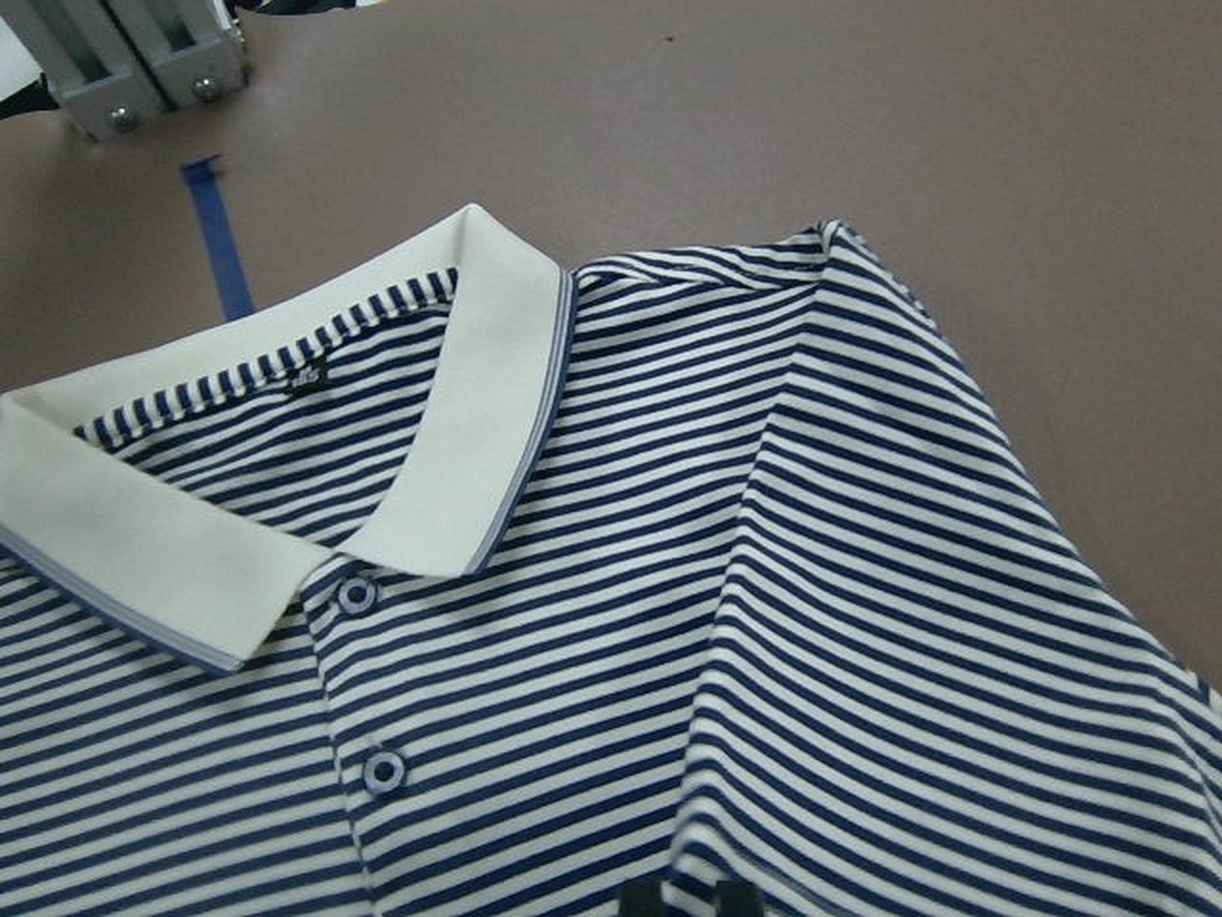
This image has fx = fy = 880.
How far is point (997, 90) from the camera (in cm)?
32.4
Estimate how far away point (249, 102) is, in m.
0.345
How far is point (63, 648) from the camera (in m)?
0.250
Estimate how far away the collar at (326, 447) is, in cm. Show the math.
Real size ≈ 16.6 cm
Endpoints: (33, 568), (565, 350)
Apparent size = √((565 - 33)² + (568 - 350)²) = 575 px
Depth = focal length · real size / apparent size = 880 · 16.6 / 575 = 25.4 cm
